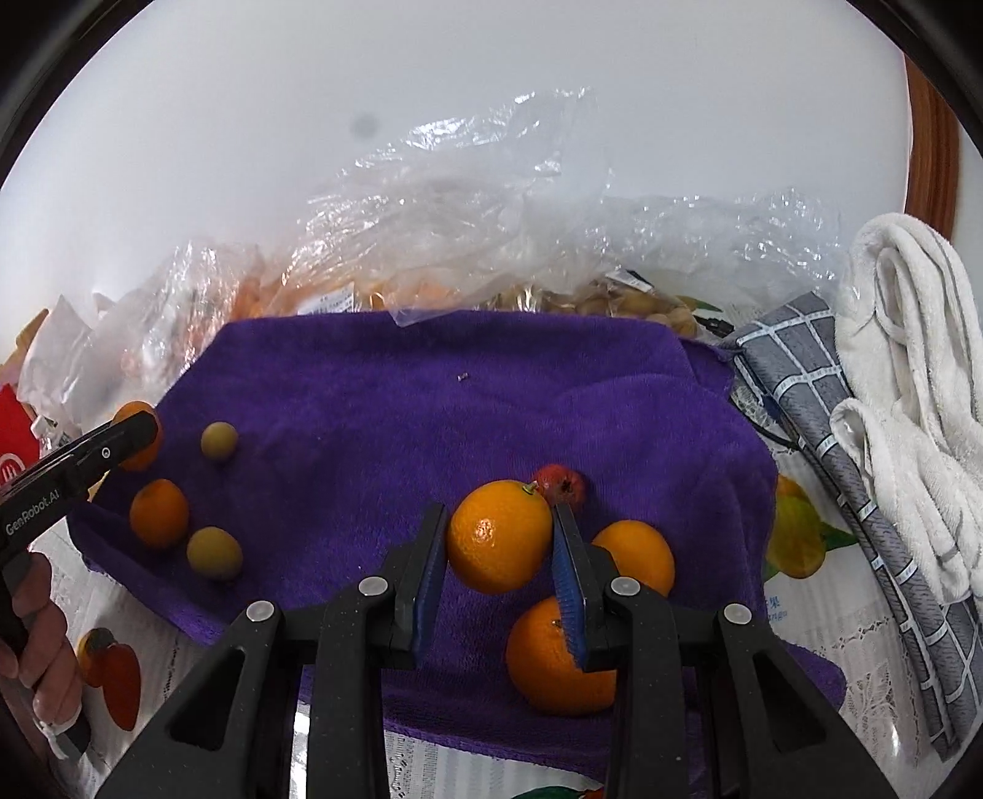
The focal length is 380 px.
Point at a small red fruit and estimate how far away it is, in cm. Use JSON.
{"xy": [560, 484], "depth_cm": 14.7}
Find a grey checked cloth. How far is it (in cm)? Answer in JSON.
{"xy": [805, 369], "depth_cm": 17.2}
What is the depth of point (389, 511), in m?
0.162
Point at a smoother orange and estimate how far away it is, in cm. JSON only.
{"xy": [498, 536], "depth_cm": 10.0}
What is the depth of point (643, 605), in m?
0.068
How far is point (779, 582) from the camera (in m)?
0.124
